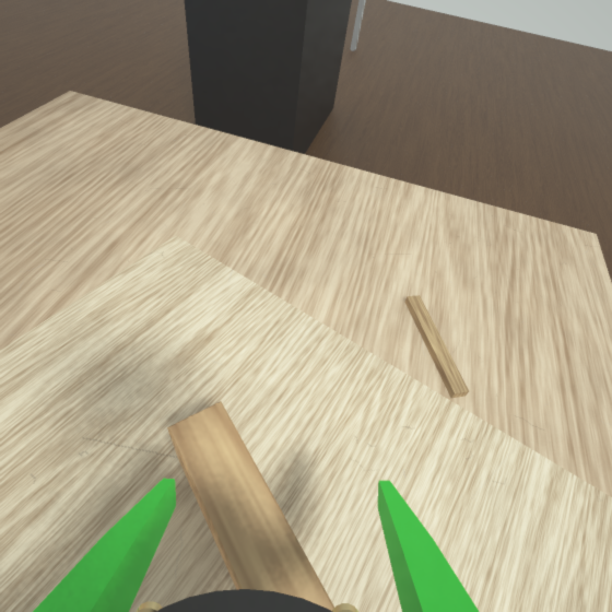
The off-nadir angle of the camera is 41°.
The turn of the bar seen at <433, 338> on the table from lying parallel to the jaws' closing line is 77°.
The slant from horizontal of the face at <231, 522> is 0°.
